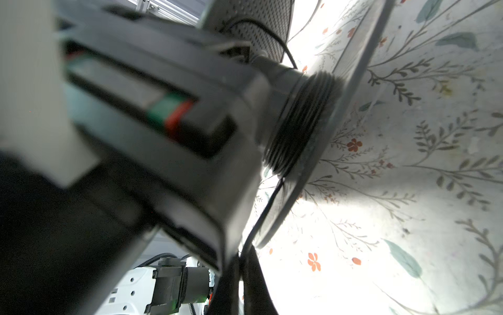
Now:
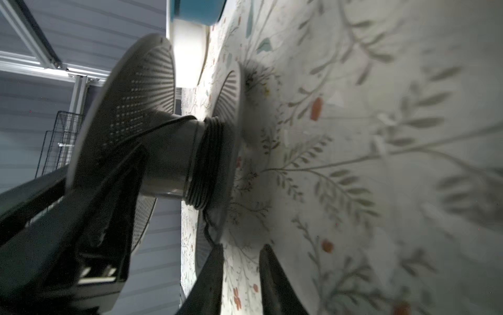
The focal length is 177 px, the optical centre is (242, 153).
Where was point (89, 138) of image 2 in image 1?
moved
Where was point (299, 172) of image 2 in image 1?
[492, 183]
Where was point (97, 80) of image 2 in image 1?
[158, 10]
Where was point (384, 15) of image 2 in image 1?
out of view
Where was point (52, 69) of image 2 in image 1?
out of view
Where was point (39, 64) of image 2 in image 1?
out of view
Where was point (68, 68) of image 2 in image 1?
out of view
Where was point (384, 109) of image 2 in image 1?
out of view
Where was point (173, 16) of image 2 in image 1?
out of view
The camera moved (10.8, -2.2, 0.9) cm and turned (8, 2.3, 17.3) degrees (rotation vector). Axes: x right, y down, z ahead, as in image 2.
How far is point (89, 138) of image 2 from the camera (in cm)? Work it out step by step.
Match in image 1: it moved, so can't triangulate
Depth by eye ~ 8.7 cm
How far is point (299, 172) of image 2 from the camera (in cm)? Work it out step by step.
Match in image 1: (492, 183)
Lens distortion: small
Corrected for the turn = (492, 183) rotated by (-8, -2.3, -17.3) degrees = (474, 134)
Parallax in x = 474 - 299 = 175 px
Pixels from centre = 474 - 242 = 232 px
Depth = (focal length * move right - pixels from centre * move ahead) / parallax = (177 * 10.8 - 232 * 0.9) / 175 = (1911.6 - 208.8) / 175 = 1702.8 / 175 = 9.7 cm
